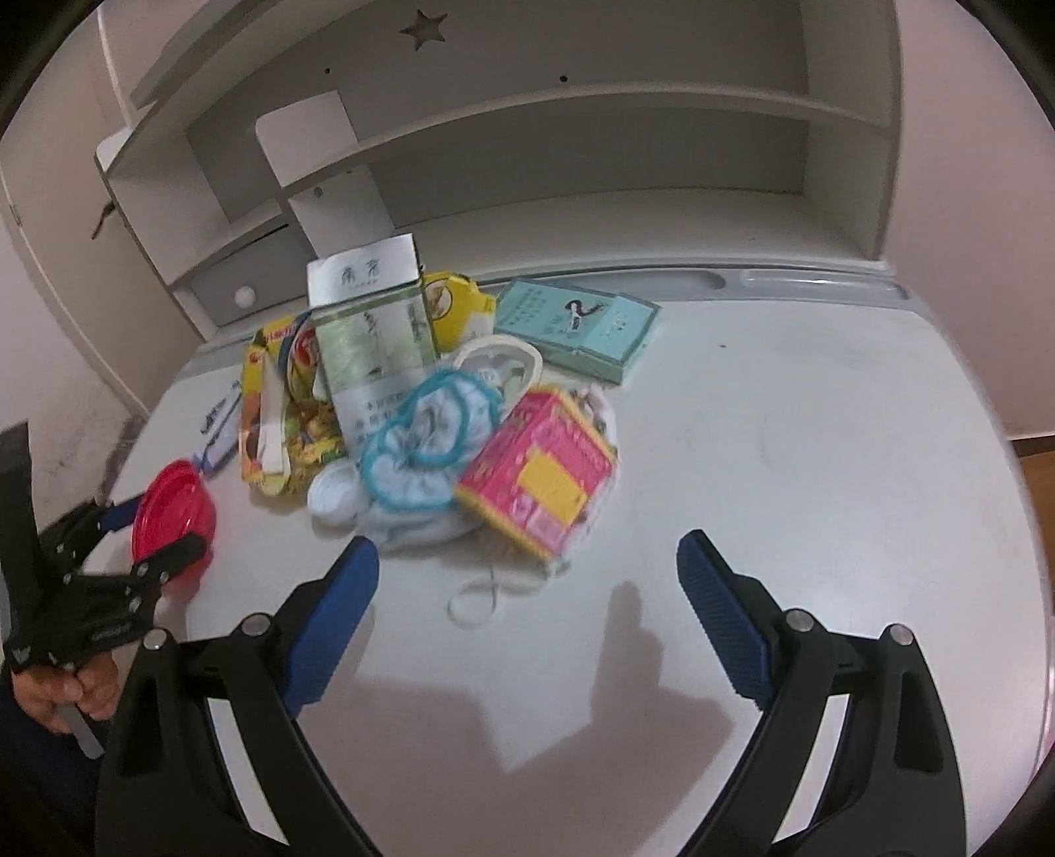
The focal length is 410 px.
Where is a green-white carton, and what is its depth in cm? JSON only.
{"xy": [370, 343], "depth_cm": 17.5}
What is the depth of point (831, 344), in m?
0.19
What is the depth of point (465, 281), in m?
0.20
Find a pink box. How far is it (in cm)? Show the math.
Position in the image: (541, 469)
Opposite edges: (500, 532), (585, 409)
Span in the image = √((585 − 500)² + (532 − 409)²) = 150 px
True span ≈ 5.3 cm
Distance = focal length × true span ÷ span in the image = 410 × 5.3 ÷ 150 = 14.5 cm
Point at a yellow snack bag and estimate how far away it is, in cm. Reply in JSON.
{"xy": [264, 396], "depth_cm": 19.2}
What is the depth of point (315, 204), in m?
0.29
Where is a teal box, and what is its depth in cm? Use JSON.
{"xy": [581, 324], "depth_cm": 21.6}
